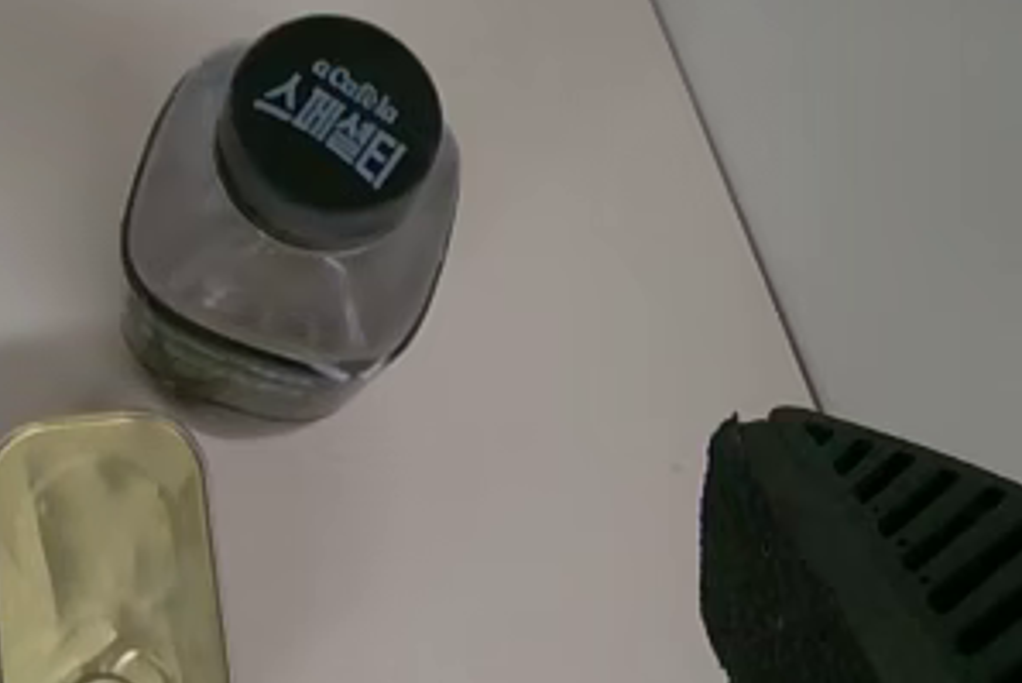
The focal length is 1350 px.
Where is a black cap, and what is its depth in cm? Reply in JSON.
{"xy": [327, 128], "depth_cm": 23.8}
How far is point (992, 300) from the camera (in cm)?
34.5
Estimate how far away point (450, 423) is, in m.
0.402
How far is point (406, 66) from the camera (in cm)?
24.3
